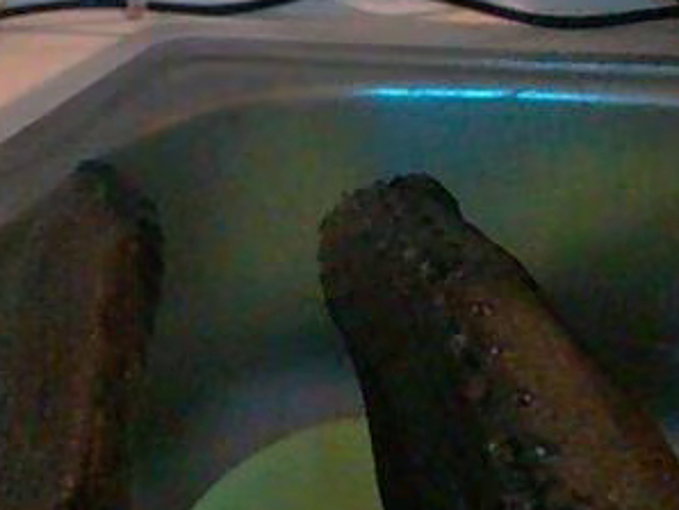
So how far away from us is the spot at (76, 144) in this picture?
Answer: 0.344 metres.
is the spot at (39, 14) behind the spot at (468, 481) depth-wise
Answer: Yes.
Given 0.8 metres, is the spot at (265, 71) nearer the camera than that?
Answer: Yes.
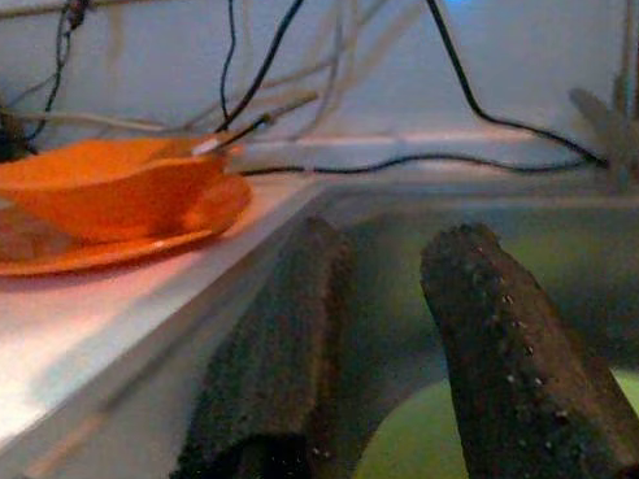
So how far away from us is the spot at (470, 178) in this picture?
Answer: 0.474 metres.
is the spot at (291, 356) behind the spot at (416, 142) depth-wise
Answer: No.
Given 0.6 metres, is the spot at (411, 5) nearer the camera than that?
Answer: Yes.
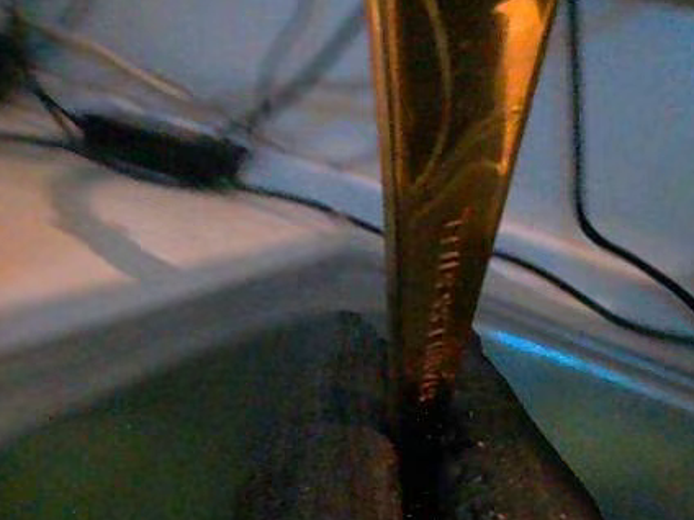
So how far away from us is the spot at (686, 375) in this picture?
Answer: 0.370 metres.
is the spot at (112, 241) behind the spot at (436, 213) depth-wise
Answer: Yes.
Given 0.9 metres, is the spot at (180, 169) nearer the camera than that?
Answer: Yes.
